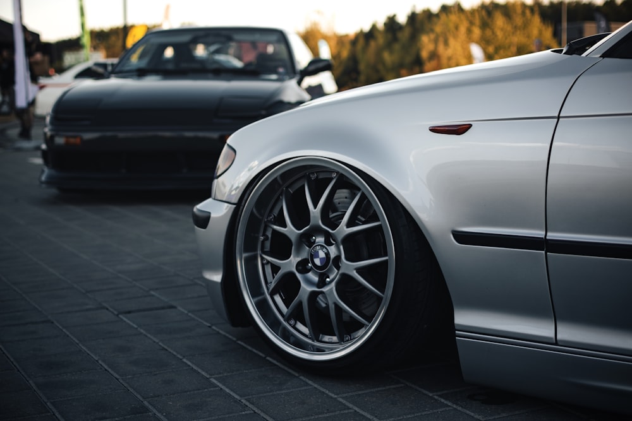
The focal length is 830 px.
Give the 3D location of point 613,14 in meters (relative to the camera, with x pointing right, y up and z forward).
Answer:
(13.69, 9.03, 38.22)

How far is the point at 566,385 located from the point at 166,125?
480 cm

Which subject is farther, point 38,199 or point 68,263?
point 38,199

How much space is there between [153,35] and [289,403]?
6124 millimetres

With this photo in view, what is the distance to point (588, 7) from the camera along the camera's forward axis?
145ft

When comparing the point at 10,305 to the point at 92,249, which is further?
the point at 92,249

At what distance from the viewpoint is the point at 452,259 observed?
252 centimetres

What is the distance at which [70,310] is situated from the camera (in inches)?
151

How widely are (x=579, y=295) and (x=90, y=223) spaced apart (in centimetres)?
460

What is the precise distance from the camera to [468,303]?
2.53 m

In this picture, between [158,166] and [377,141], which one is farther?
[158,166]

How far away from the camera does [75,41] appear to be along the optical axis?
187 ft

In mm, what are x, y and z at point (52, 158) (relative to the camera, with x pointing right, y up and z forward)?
(-2172, 433, 6863)

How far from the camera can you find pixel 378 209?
8.77 feet

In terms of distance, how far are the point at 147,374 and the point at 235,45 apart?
208 inches

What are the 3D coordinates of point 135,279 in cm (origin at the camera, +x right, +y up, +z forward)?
(-97, -37, 445)

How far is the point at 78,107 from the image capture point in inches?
268

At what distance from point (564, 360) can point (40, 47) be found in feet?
58.0

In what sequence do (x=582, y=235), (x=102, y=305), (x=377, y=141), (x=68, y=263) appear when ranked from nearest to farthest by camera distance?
(x=582, y=235) → (x=377, y=141) → (x=102, y=305) → (x=68, y=263)

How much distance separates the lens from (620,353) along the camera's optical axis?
2.25 m

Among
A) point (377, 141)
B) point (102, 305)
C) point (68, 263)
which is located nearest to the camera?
point (377, 141)

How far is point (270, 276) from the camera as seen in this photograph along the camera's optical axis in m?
3.11

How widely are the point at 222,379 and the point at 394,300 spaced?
2.32ft
